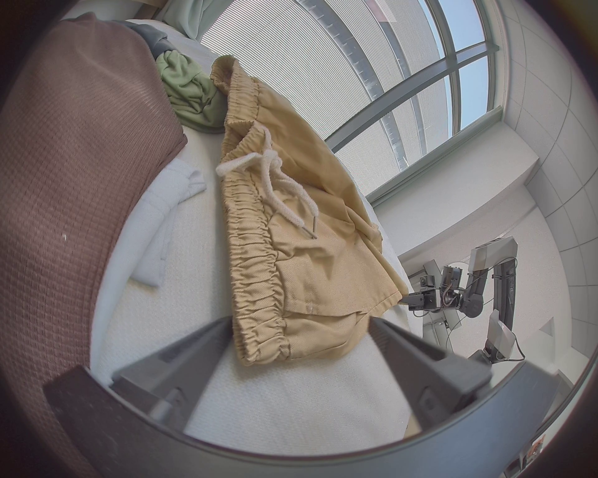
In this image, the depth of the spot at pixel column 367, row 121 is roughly 44 inches.
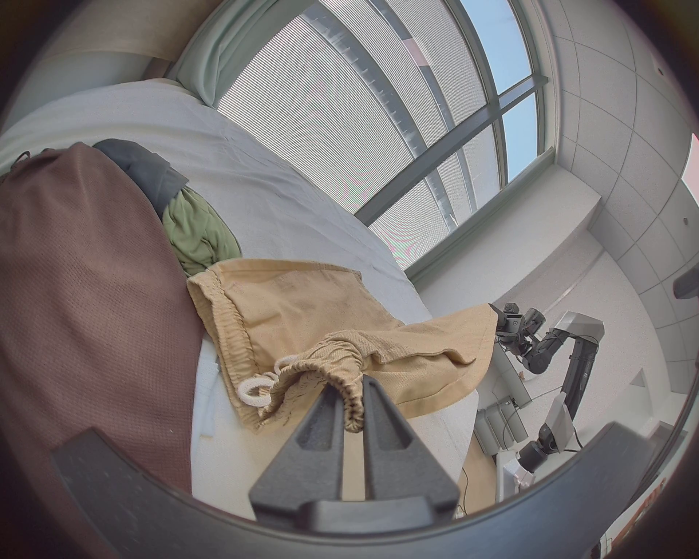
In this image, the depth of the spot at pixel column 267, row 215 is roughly 15 inches.
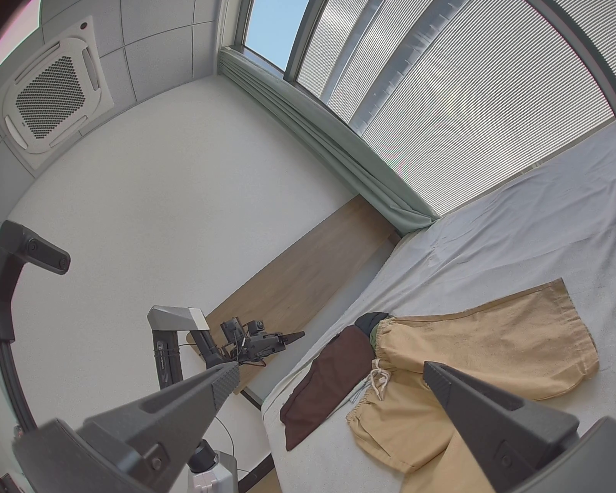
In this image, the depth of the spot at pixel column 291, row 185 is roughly 54 inches.
